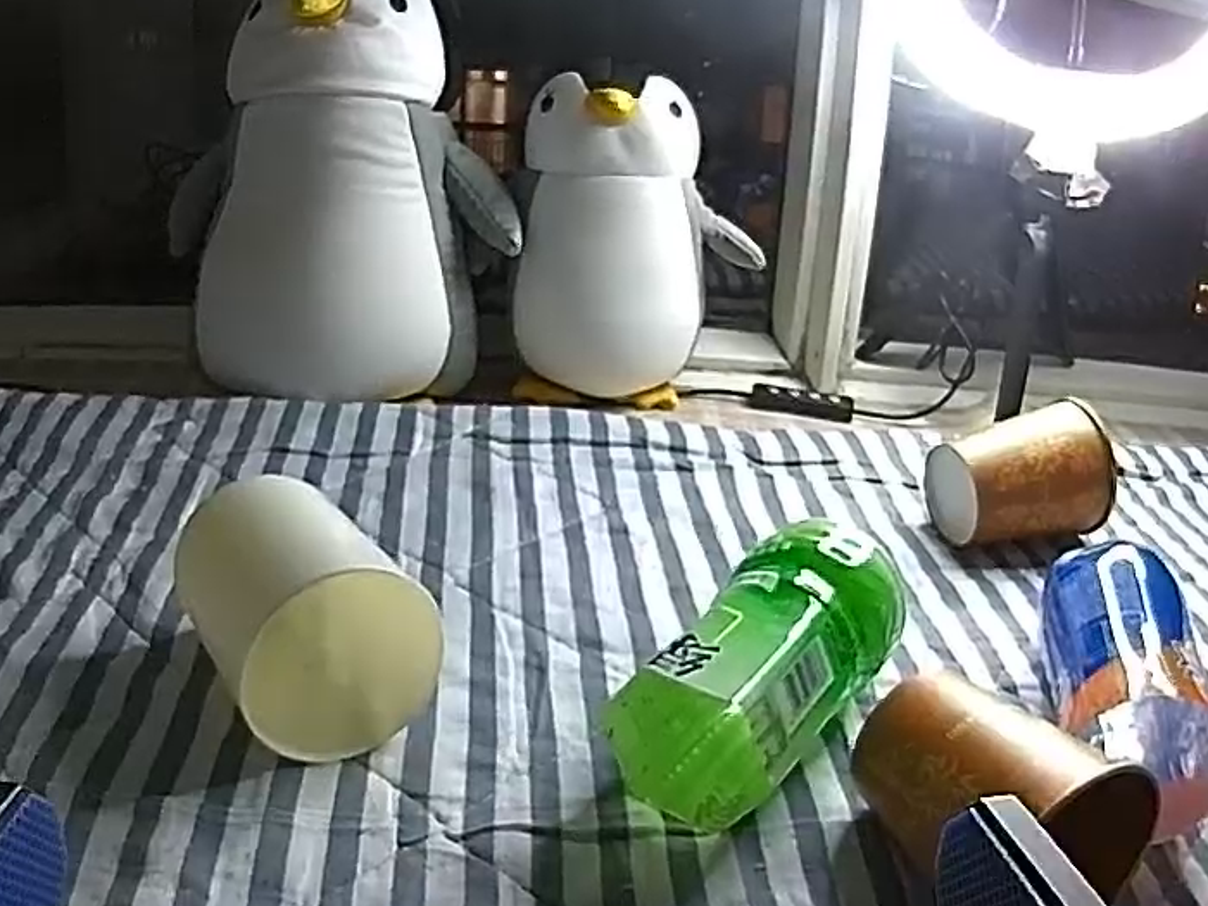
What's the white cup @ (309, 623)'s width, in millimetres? 68 mm
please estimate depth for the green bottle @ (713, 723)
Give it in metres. 0.317 m
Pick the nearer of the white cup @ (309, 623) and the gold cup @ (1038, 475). the white cup
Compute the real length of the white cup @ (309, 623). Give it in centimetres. 11.1 cm
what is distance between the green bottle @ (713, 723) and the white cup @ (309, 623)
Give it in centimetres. 13.2 cm
